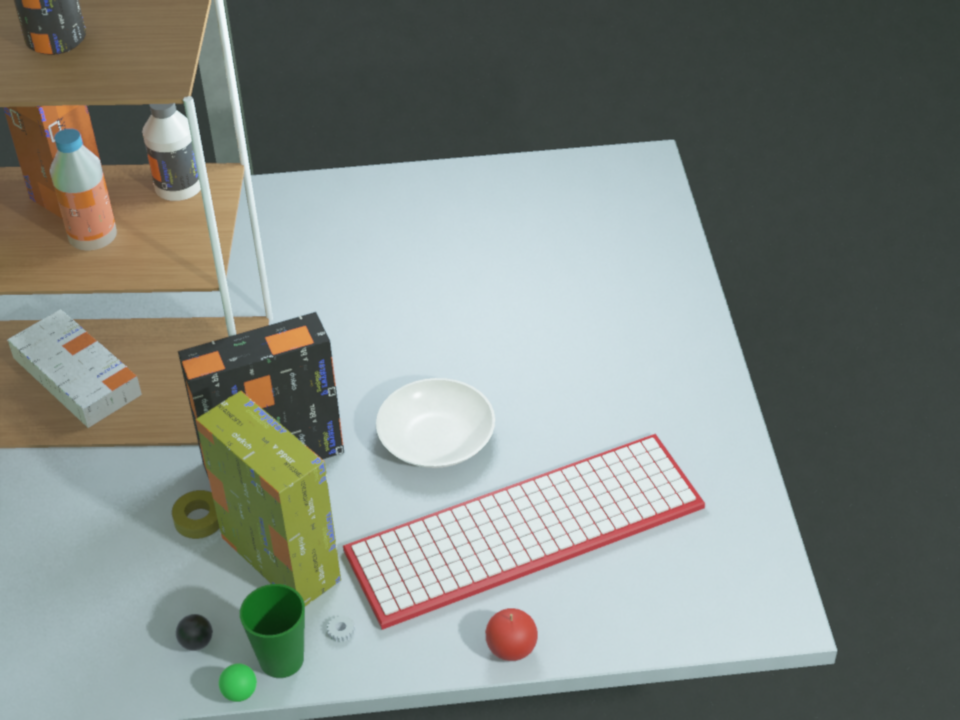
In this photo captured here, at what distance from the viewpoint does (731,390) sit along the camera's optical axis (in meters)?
2.128

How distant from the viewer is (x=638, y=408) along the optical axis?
2.109m

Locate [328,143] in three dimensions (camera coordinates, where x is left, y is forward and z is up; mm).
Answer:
(343, 3599, 490)

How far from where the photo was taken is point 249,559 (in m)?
1.932

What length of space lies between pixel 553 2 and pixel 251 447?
245.6 centimetres

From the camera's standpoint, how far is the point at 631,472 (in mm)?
2009

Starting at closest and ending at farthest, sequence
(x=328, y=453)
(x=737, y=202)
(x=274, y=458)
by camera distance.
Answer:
1. (x=274, y=458)
2. (x=328, y=453)
3. (x=737, y=202)

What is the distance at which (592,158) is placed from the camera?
8.160 feet

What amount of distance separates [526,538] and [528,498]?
6.6 cm

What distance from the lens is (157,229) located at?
1.960 metres

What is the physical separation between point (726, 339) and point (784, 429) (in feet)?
2.646

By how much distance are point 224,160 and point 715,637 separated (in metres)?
1.861

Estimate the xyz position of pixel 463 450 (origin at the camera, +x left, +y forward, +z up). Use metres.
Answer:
(0.021, 2.057, -0.117)

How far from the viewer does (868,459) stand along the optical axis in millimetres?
2899

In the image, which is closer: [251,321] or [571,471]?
[571,471]

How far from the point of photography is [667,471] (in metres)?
2.009

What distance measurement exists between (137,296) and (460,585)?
71.2 centimetres

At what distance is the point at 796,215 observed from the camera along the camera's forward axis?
3385mm

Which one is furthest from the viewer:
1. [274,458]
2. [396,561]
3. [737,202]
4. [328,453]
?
[737,202]

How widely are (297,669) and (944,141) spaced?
7.516 ft

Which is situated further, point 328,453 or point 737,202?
point 737,202

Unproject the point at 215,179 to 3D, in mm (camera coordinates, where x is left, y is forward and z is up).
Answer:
(337, 2027, 230)
